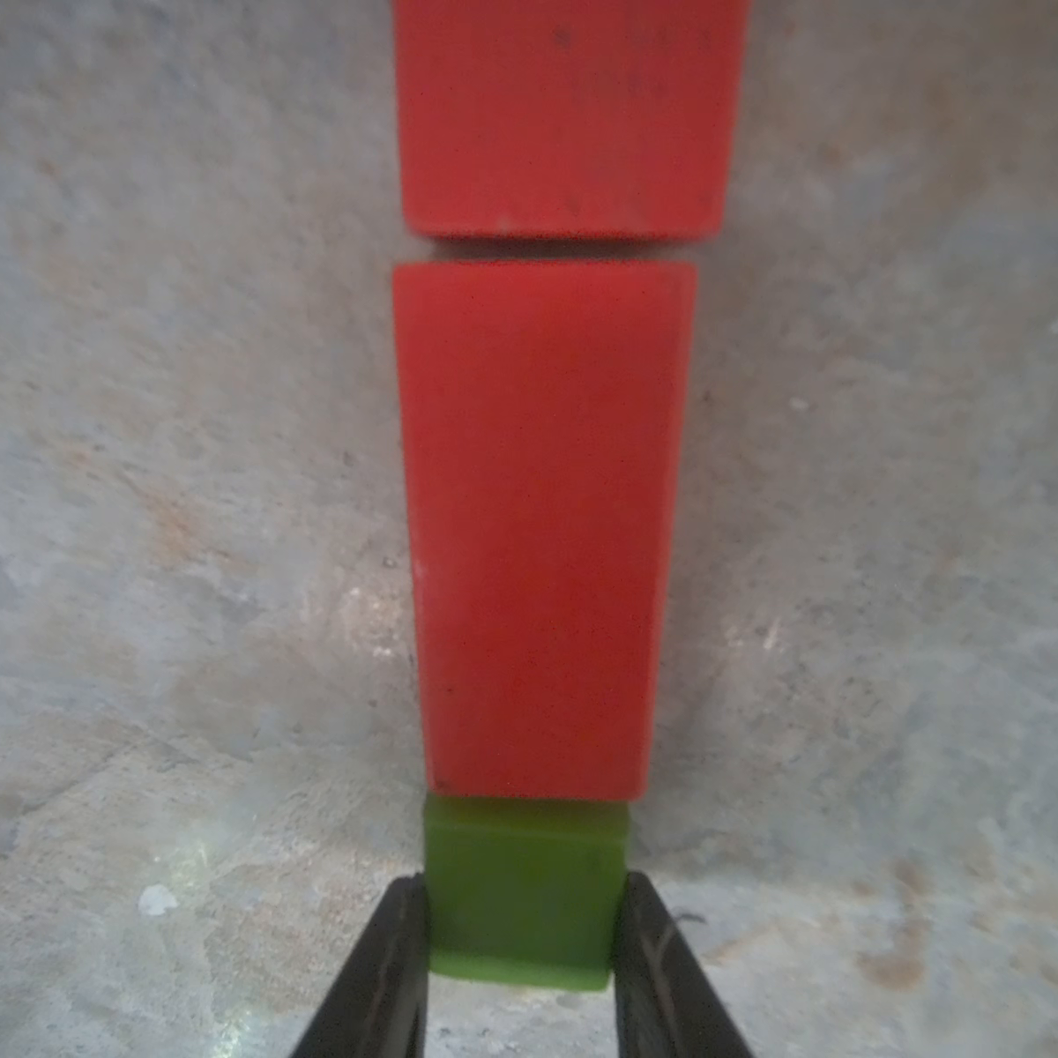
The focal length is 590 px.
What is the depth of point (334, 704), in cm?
9.6
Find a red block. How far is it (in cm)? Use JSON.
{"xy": [540, 532], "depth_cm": 6.5}
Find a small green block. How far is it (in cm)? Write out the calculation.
Position in the image: (518, 852)
Edge pixels: (425, 887), (621, 898)
Size in pixels = sqrt((621 - 425)^2 + (898 - 887)^2) = 196 px
Real size ≈ 2.9 cm
Distance from the camera = focal length * real size / size in pixels = 590 * 2.9 / 196 = 8.7 cm
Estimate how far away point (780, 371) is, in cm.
7.3
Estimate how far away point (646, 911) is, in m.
0.08
